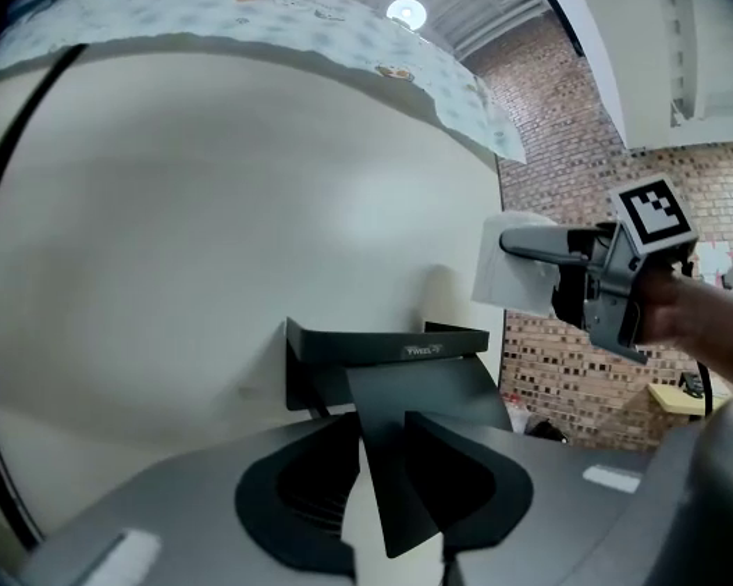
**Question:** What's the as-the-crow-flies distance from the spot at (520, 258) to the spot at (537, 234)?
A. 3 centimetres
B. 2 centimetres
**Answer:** A.

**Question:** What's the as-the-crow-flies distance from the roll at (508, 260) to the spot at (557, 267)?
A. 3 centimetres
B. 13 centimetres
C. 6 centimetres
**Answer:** C.

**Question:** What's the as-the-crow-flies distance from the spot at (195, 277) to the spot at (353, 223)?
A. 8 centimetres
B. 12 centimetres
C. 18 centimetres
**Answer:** C.

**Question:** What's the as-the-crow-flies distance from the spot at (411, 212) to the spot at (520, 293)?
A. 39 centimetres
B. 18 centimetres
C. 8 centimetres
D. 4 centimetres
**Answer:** B.

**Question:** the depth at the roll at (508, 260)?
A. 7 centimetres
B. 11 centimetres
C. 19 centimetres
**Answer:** C.

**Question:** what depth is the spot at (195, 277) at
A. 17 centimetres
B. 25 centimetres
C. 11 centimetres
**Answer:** A.

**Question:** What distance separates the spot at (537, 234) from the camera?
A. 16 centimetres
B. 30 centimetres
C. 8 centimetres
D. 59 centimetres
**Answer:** A.

